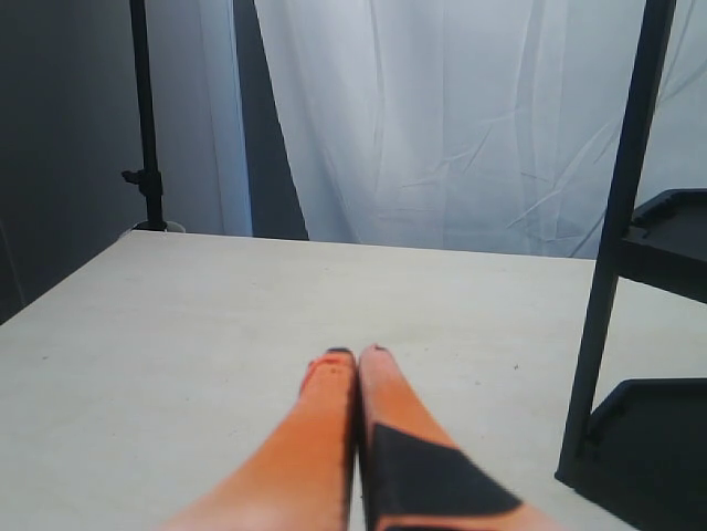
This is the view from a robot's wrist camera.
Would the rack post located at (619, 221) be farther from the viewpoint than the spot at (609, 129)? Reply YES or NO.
NO
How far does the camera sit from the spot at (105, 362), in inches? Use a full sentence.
The spot at (105, 362) appears at a camera distance of 19.6 inches.
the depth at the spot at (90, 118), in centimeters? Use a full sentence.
Relative to the camera, the spot at (90, 118) sits at a depth of 107.7 centimeters.
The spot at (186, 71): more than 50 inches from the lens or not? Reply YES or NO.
NO
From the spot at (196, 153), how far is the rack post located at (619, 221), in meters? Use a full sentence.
Measured in 3D, the distance from the spot at (196, 153) to the rack post located at (619, 221) is 0.831 meters.
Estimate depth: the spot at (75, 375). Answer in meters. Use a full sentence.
In this image, the depth of the spot at (75, 375) is roughly 0.479 meters.
